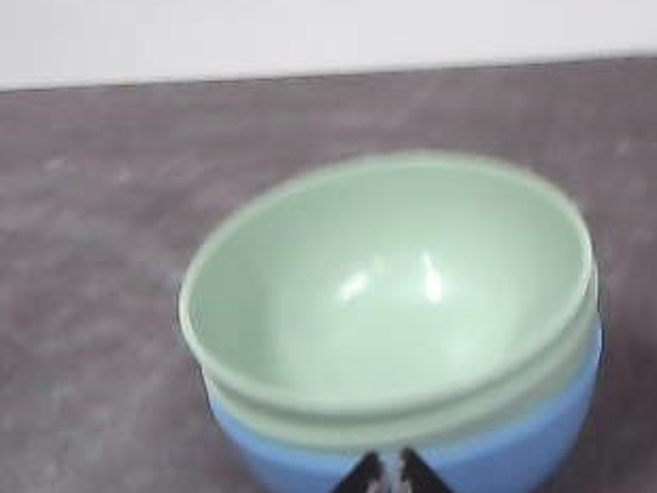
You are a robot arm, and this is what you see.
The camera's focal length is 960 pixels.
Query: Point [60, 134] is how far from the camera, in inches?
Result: Depth: 31.6 in.
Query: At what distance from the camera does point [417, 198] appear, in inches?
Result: Roughly 14.5 in from the viewpoint.
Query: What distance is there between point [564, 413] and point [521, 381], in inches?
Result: About 0.9 in apart.
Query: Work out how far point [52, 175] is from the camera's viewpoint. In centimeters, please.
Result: Roughly 71.7 cm from the viewpoint.
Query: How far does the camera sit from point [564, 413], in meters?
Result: Roughly 0.286 m.
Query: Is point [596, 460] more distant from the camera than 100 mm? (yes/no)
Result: yes
